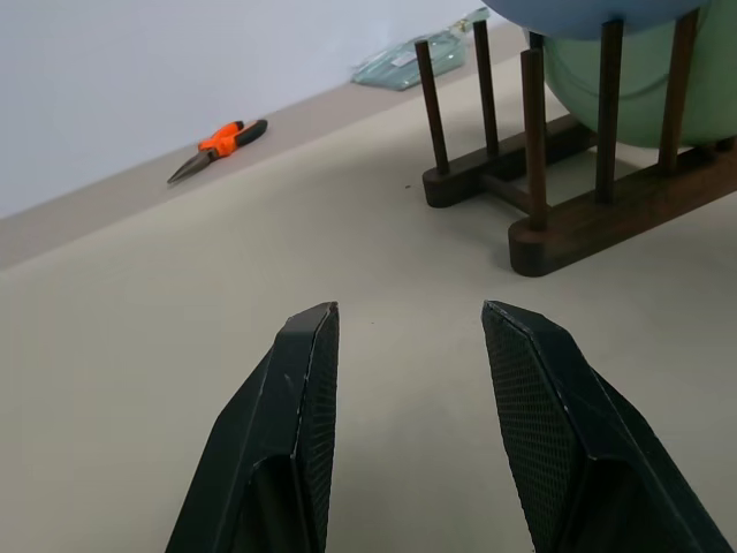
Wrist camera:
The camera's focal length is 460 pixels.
Where along the depth axis is the green plate located at <641, 92>, counting from the camera? (Unit: cm)
22.1 cm.
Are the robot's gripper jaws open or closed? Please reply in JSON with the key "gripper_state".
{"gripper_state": "open"}
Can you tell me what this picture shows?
A black two-jawed gripper reaches over a pale surface with a dark wooden rack holding blue and green dishware, a pair of orange-and-black pliers, and a clear plastic packet near the wall.
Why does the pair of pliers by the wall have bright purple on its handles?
The handles are actually orange and black, not purple.
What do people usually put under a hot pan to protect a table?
A trivet or heat-proof mat
